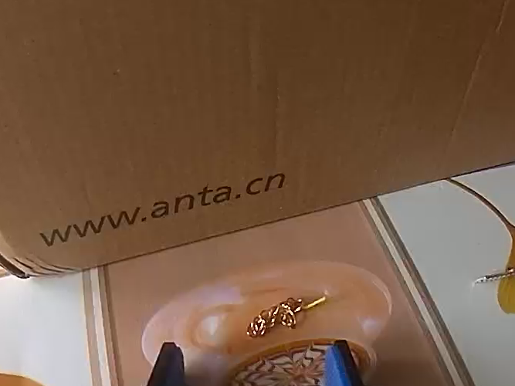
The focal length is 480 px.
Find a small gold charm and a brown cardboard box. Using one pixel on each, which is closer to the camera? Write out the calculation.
Small gold charm: pixel (284, 314), depth: about 13.8 cm
Brown cardboard box: pixel (117, 67), depth: about 9.5 cm
Compare the depths: 9.5 < 13.8
Closer: brown cardboard box
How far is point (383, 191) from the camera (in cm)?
16.6
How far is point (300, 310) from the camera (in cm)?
14.0
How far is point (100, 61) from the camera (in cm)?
9.3
